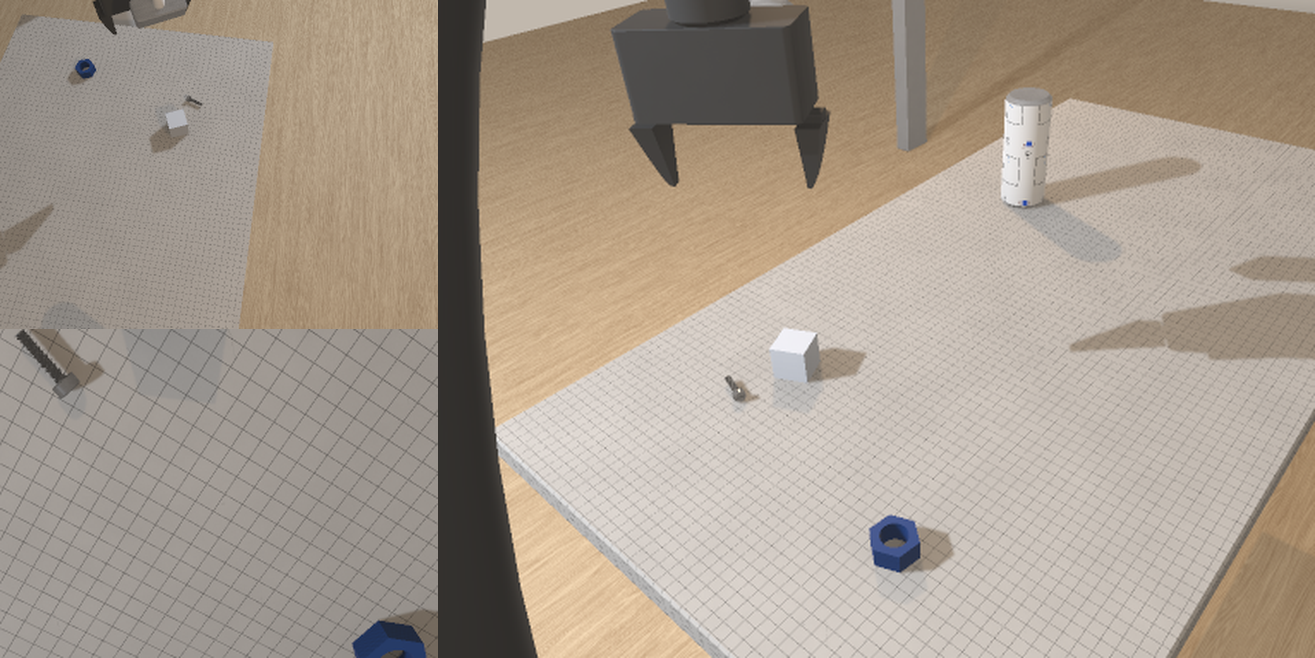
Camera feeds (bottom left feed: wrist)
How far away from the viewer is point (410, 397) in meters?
0.30

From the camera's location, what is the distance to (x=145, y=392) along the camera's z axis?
0.29 metres

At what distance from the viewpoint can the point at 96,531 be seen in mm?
312

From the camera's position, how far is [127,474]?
30.3 cm

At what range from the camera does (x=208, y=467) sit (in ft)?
1.00

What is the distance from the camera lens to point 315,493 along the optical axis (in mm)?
316

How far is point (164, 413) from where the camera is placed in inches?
11.62

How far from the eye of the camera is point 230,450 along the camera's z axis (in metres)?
0.30
